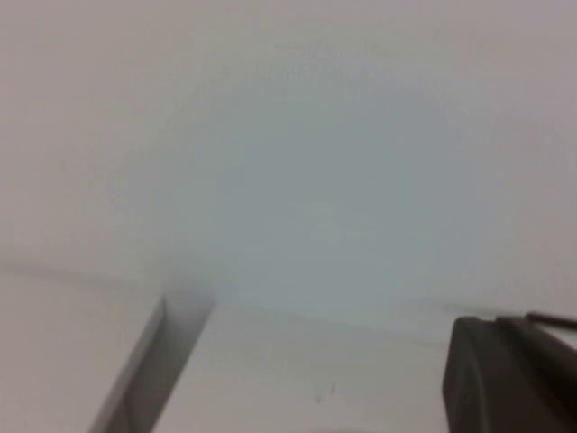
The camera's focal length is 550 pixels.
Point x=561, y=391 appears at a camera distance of three inches.
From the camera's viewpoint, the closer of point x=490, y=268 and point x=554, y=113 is point x=554, y=113.
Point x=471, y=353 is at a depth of four inches.
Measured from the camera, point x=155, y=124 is twenty-one inches away.
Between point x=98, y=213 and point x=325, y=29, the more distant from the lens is point x=98, y=213.
